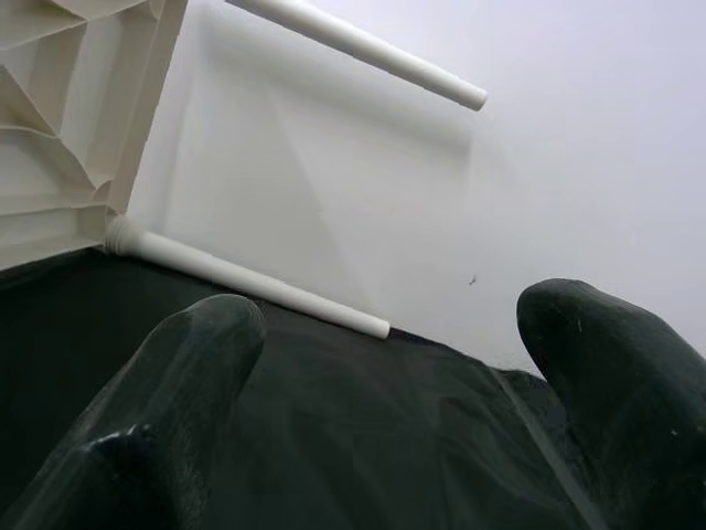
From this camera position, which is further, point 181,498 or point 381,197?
point 381,197

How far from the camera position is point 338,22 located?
1.753 ft

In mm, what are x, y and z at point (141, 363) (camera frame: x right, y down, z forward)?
(-31, 15, 65)

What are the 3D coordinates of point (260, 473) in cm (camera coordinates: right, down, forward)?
(-5.0, 11.7, 24.3)

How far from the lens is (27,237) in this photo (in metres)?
0.402

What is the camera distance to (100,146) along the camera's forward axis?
18.23 inches

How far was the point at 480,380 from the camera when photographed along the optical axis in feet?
1.781

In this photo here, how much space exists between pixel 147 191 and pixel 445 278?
427 millimetres

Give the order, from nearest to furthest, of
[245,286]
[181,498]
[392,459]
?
[181,498], [392,459], [245,286]

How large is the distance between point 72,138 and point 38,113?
0.052m

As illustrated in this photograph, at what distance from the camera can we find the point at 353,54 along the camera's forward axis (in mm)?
548

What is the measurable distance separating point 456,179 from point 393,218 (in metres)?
0.099

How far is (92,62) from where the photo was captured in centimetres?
40.4

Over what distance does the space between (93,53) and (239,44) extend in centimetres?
21.9

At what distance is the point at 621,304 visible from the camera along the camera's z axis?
3.07 inches

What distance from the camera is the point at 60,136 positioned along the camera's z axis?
39.9 centimetres

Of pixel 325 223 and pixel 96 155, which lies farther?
pixel 325 223

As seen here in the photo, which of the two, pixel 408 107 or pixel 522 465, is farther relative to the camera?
pixel 408 107

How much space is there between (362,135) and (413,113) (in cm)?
7.3

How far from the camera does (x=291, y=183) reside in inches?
23.81

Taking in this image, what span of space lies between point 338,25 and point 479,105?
0.200 metres

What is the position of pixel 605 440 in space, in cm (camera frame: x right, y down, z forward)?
(4.1, 2.9, 7.2)

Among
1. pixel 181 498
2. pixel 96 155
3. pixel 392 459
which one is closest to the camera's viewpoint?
pixel 181 498
